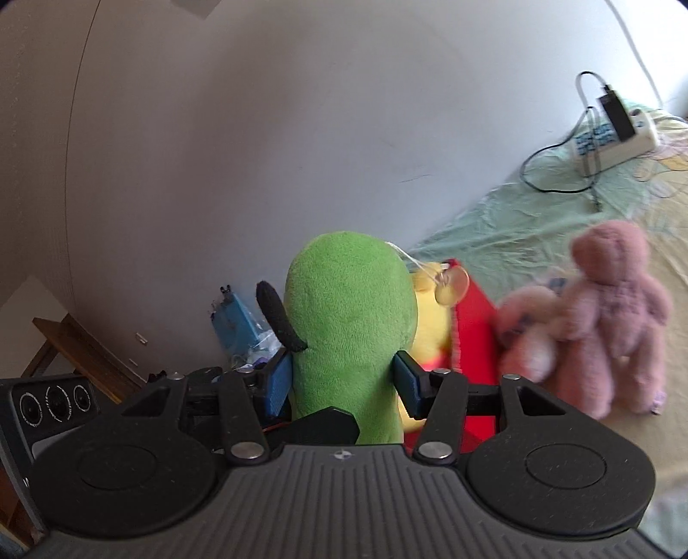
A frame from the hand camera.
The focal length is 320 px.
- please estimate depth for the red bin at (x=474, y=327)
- Around 10.8 inches.
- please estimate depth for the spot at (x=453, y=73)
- Around 19.2 inches.
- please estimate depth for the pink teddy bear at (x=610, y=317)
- Around 7.1 inches.
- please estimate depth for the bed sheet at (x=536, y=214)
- Around 17.8 inches.
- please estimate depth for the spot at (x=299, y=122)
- Around 24.9 inches.
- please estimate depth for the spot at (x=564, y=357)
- Around 8.8 inches.
